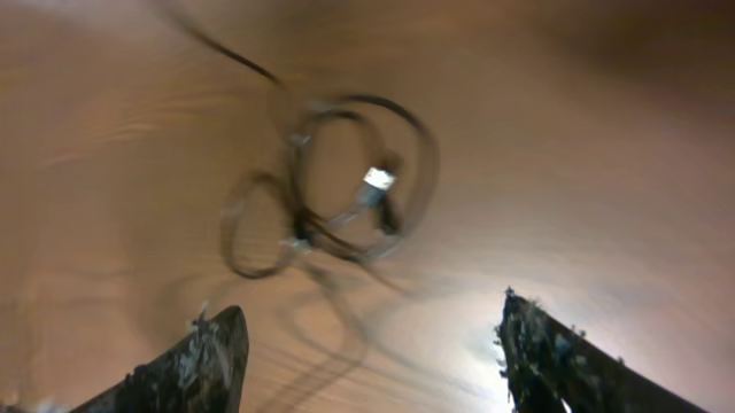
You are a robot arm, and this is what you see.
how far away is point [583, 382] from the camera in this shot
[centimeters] 6.2 cm or so.
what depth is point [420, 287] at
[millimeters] Roughly 281 mm.
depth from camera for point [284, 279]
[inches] That's 14.0 in.
